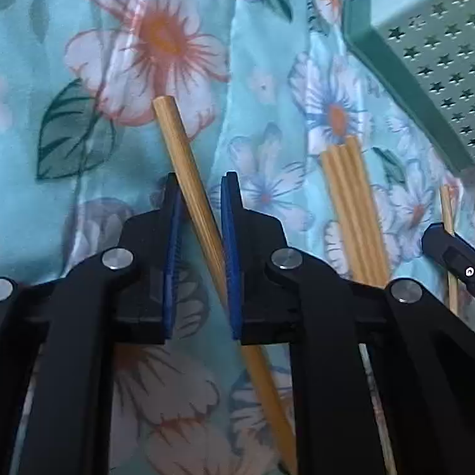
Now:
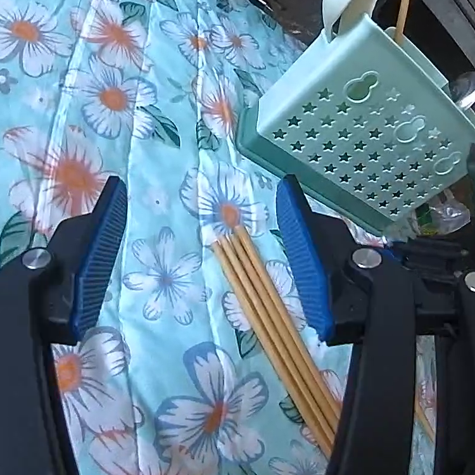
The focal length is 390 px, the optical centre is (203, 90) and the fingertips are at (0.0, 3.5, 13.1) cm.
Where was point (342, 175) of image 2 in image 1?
[446, 98]
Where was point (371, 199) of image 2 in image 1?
[464, 133]
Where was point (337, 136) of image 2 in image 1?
[456, 51]
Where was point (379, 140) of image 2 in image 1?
out of view
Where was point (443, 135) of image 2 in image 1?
out of view
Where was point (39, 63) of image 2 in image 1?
out of view
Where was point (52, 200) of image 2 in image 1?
[130, 66]
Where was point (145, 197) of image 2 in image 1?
[249, 79]
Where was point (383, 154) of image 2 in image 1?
out of view
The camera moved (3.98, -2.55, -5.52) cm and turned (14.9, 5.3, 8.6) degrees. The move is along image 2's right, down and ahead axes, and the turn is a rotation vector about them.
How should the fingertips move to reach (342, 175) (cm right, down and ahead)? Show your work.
In image 1: (446, 98)
Lens distortion: too large to triangulate
Depth by eye: about 30.4 cm
Right of the camera: about 11.5 cm
Down from the camera: about 7.1 cm
Offset = (right, down, depth) - fingertips = (11.5, 7.1, 30.4) - (0.0, 3.5, 13.1) = (11.5, 3.6, 17.3) cm
Would closing now pinch that exact spot? no
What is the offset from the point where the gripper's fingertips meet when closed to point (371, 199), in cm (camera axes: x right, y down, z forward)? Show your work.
In image 1: (464, 133)
Lens distortion: too large to triangulate
Depth by eye: about 31.6 cm
Right of the camera: about 15.0 cm
Down from the camera: about 9.7 cm
Offset = (right, down, depth) - fingertips = (15.0, 9.7, 31.6) - (0.0, 3.5, 13.1) = (15.0, 6.2, 18.5) cm
Would closing now pinch that exact spot? no
